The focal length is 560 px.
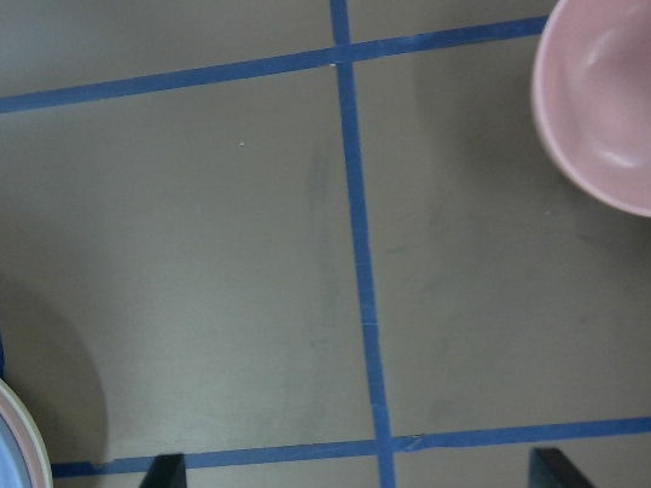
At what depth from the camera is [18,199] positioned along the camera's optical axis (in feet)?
1.18

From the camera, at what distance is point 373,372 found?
1.139 feet

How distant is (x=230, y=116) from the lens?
34.8 cm

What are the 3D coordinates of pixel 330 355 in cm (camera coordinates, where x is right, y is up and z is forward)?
(0.3, -7.0, 34.9)

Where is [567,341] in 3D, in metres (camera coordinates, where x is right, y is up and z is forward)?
(0.145, -0.058, 0.339)

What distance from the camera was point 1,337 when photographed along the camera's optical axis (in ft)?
1.19

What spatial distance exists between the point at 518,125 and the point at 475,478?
0.709 ft

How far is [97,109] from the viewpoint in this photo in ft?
1.16

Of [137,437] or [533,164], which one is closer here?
[533,164]

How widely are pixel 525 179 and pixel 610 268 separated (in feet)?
0.24

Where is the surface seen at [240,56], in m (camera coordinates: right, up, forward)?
(-0.052, 0.115, 0.347)

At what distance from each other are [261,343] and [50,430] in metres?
0.15

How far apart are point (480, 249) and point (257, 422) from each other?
0.576ft

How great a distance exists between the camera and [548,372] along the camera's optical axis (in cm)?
34.0

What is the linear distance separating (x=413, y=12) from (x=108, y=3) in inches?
7.42

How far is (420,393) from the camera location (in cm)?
34.5

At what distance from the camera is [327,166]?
1.132ft

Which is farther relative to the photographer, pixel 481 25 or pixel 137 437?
pixel 137 437

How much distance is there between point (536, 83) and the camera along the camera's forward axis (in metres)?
0.28

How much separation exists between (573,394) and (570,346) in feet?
0.10
